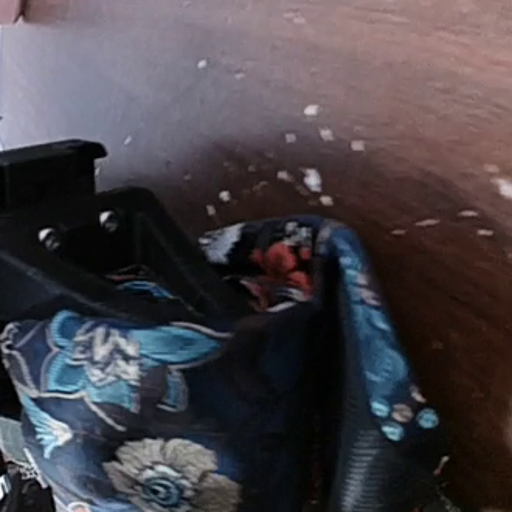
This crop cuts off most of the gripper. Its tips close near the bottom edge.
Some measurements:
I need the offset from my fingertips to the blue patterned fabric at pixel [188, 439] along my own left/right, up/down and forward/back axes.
left 0.7 centimeters, up 2.1 centimeters, back 0.1 centimeters
